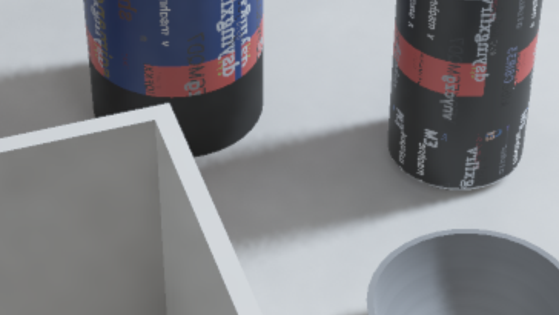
[request] I'd like the distance from the camera to the can @ (464, 48). (in metres)
[reply] 0.790
[request] Which one is less deep in the scene, the surface at (215, 294) or the bowl @ (473, 312)?
[reply] surface at (215, 294)
[request] Which is closer: the surface at (463, 19), the surface at (312, 68)?
[reply] surface at (463, 19)
[request] Depth of the surface at (267, 79) from the viewer? (in metres)
[reply] 0.916
[request] please estimate depth for the surface at (484, 0)
(in metres)
[reply] 0.772
[request] the surface at (235, 54) further than 0.4 metres from cam
Return a boolean.
[reply] true
[request] I'd like the distance from the camera to the surface at (499, 311). (in metres)
[reply] 0.783
